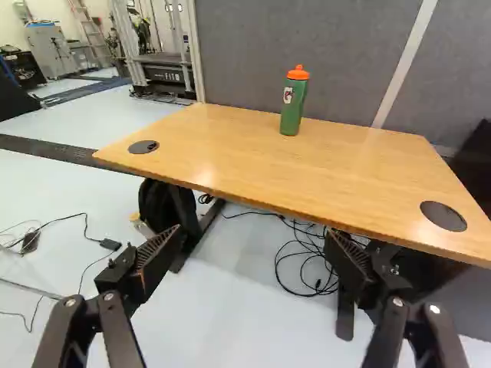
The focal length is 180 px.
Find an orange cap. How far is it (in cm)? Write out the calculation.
Position in the image: (298, 73)
Endpoints: (287, 72), (308, 72)
Apparent size = 308 - 287 = 21 px
Physical size: about 6.7 cm
Depth = focal length * physical size / apparent size = 180 * 6.7 / 21 = 57.4 cm
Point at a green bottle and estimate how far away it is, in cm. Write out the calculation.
Position in the image: (293, 116)
Endpoints: (283, 98), (304, 102)
Apparent size = sqrt((304 - 283)^2 + (102 - 98)^2) = 21 px
Physical size: about 7.2 cm
Depth = focal length * physical size / apparent size = 180 * 7.2 / 21 = 61.7 cm
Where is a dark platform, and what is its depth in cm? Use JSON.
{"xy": [146, 70], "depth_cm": 277.2}
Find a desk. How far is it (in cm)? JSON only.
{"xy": [231, 161], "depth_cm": 54.5}
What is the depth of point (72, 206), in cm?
129.8
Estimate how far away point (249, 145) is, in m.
0.625
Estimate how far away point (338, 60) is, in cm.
70.2
